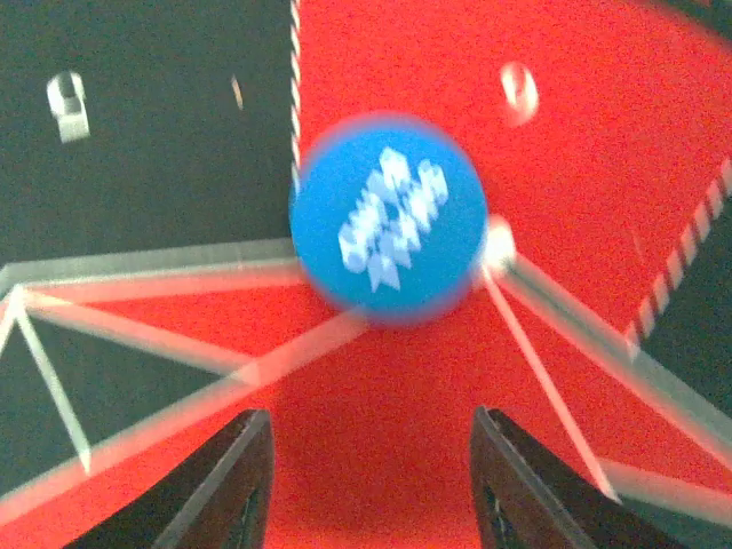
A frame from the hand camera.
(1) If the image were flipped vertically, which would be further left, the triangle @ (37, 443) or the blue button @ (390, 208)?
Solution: the triangle
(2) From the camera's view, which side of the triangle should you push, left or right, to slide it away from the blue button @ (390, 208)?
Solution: right
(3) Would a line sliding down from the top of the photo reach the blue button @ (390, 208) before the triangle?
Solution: yes
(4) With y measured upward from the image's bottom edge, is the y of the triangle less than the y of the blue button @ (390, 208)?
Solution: yes
